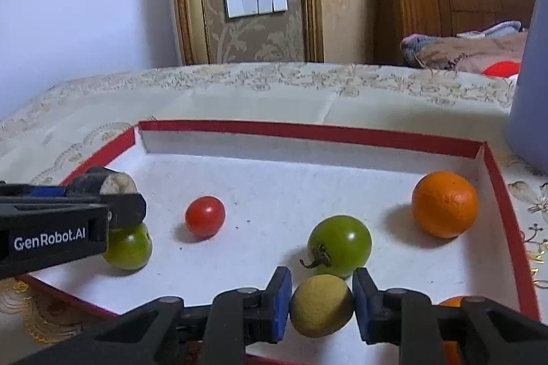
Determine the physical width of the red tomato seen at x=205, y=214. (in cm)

2.8 centimetres

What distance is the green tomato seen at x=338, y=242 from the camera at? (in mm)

182 millimetres

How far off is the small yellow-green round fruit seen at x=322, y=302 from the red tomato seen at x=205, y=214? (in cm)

12.7 centimetres

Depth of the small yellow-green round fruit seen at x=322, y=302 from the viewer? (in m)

0.123 metres

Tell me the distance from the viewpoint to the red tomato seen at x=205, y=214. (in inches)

8.7 inches

